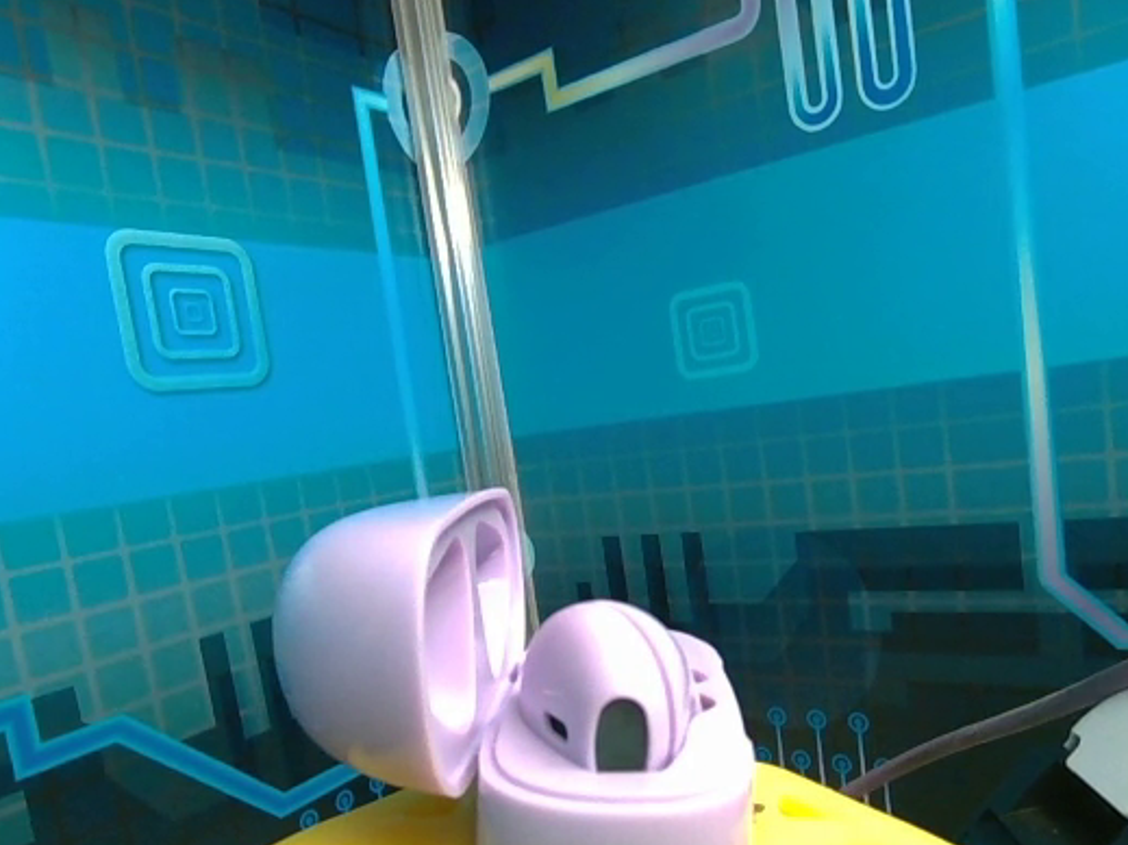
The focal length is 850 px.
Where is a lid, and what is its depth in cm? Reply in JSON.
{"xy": [398, 626], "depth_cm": 6.1}
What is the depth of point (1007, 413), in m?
0.614
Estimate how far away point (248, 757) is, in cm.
64.4
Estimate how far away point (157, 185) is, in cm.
61.5
